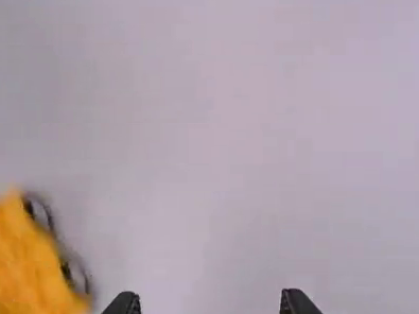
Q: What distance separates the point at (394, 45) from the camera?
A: The estimated depth of the point at (394, 45) from the camera is 30.1 cm.
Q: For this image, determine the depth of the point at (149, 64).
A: The z-distance from the camera to the point at (149, 64) is 30.9 cm.
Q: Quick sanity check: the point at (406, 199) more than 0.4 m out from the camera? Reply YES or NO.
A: NO.
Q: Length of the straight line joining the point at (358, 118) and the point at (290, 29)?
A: The Euclidean distance from the point at (358, 118) to the point at (290, 29) measures 8.3 cm.
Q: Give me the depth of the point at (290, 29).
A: The point at (290, 29) is at a depth of 30.9 cm.
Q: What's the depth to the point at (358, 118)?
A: The camera sees the point at (358, 118) at a depth of 29.0 cm.
